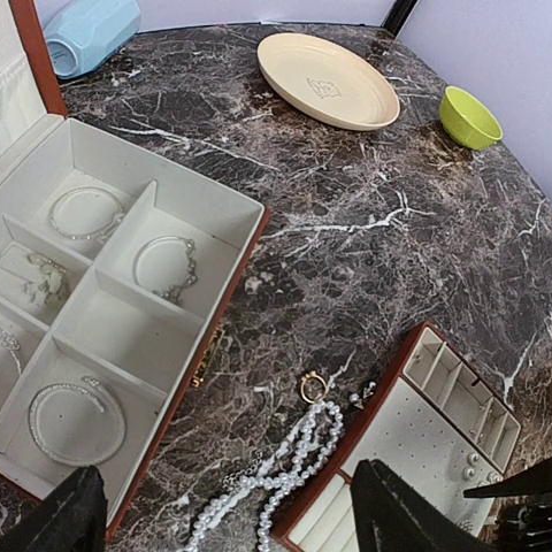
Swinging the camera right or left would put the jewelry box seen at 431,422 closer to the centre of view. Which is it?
right

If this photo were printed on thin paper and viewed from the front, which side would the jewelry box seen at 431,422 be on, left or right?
right

